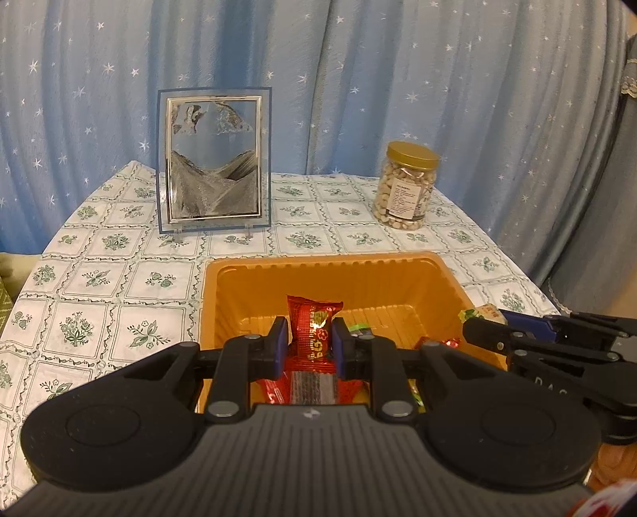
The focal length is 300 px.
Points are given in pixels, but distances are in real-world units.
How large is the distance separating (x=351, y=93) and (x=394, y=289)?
53.8 centimetres

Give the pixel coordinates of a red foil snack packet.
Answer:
(315, 312)

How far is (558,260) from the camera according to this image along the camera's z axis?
1034 mm

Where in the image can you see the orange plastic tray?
[319,261]

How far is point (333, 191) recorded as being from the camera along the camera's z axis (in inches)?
24.31

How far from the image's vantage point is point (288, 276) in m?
0.314

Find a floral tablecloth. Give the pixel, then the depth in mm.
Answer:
(100, 278), 326 mm

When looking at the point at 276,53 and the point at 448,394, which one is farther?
the point at 276,53

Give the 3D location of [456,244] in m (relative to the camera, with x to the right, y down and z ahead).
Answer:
(0.265, -0.013, 0.498)

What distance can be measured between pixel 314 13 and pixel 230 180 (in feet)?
1.317

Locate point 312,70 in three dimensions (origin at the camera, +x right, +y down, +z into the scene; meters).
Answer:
(0.002, -0.392, 0.558)

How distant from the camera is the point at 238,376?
74 mm

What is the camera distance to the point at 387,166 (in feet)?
1.622

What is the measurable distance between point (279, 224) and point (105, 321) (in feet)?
1.010

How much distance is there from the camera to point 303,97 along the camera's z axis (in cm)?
58.6

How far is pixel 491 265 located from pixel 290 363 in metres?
0.452

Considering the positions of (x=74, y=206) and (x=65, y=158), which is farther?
(x=74, y=206)

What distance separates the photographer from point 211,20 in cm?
46.3

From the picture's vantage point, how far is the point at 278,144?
0.635 meters

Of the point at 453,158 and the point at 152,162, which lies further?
the point at 453,158
